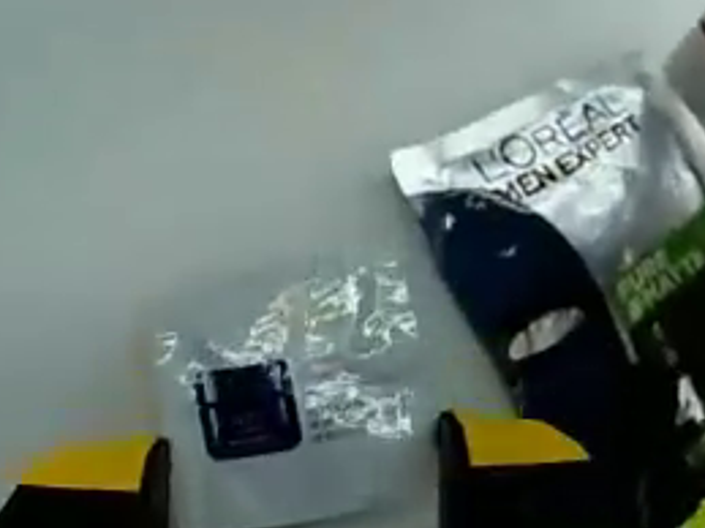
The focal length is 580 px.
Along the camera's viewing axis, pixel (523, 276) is 16.1 centimetres out.
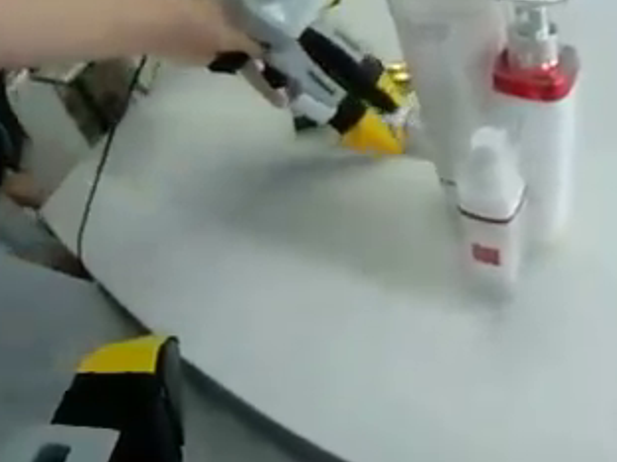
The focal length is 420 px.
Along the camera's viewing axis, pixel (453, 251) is 26.7 centimetres out.
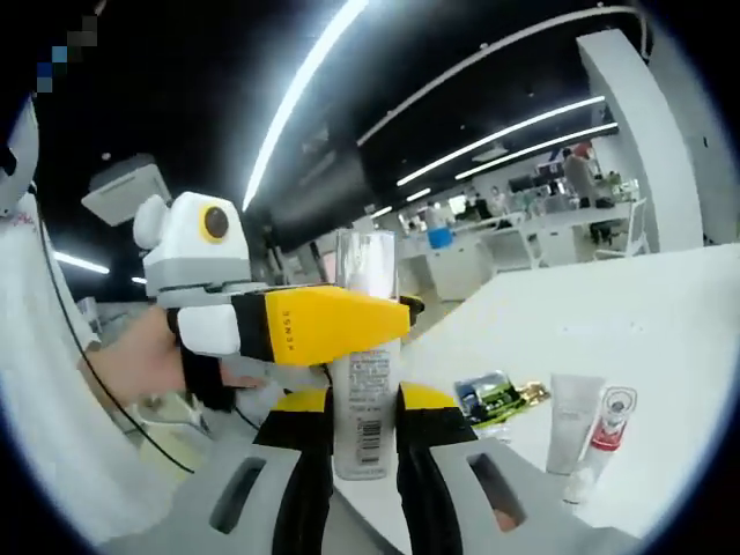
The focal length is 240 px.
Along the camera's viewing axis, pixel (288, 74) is 148.3 centimetres out.
